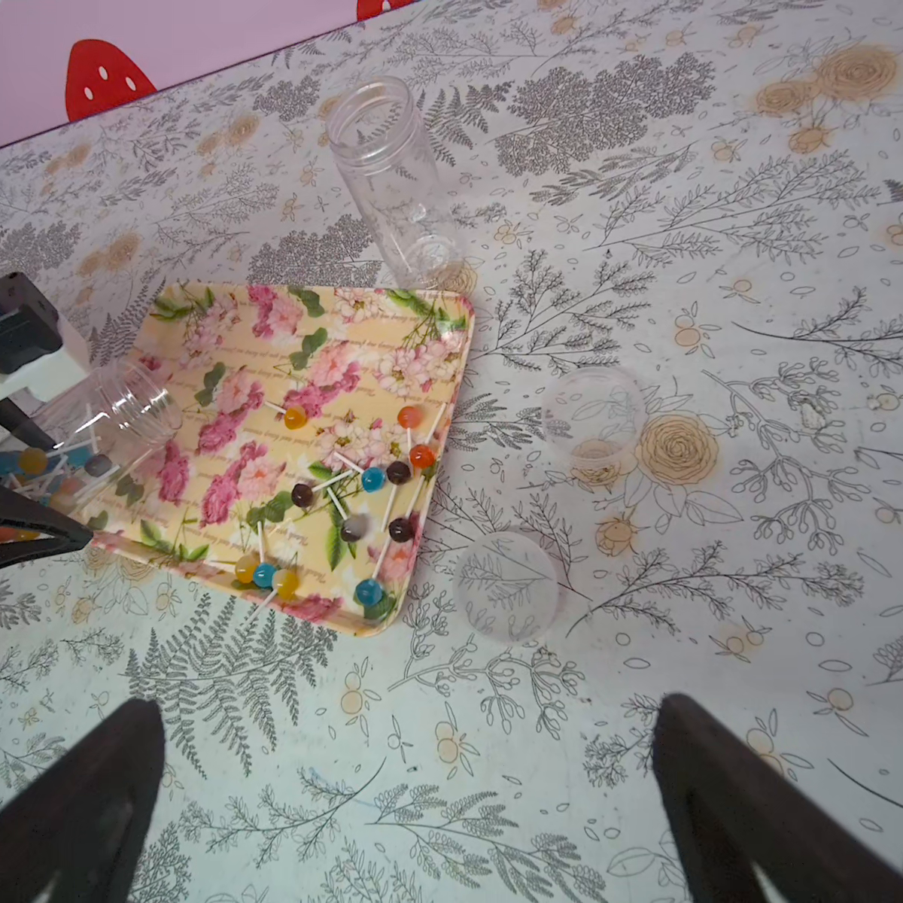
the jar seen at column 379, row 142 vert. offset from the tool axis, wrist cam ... up by 4.0 inches
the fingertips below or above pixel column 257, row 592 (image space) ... below
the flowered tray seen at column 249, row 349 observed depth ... 16.0 inches
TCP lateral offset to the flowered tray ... left by 5.0 inches
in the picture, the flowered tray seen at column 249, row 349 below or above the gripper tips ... above
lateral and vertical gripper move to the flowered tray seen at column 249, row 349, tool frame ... left by 5.0 inches; down by 1.2 inches
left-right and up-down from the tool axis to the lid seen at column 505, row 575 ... right by 2.1 inches; down by 3.9 inches
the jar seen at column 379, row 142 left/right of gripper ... left
